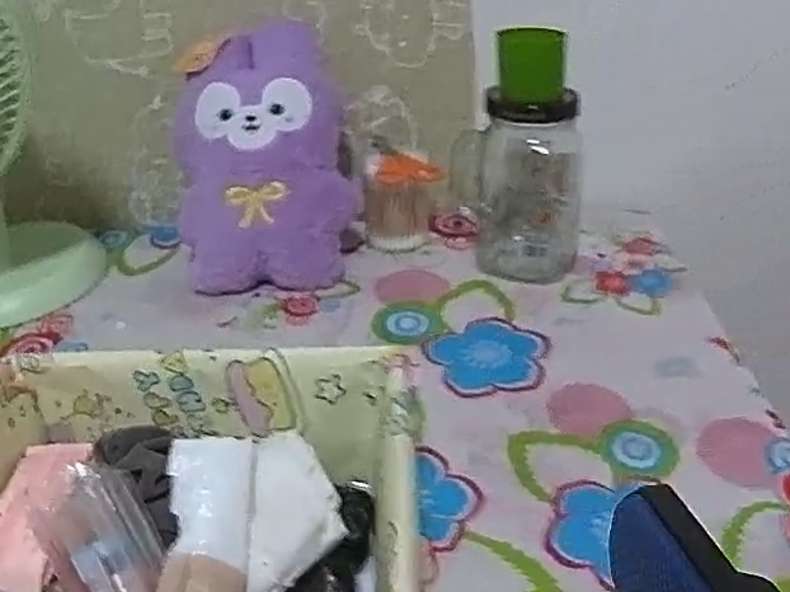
Query: With the camera turning leftward, would whatever is at the centre of the current view leave the shot later or earlier than the purple plush toy?
Result: earlier
Query: With x growing to the right, is centre_x minus the purple plush toy's x less than zero?
Result: no
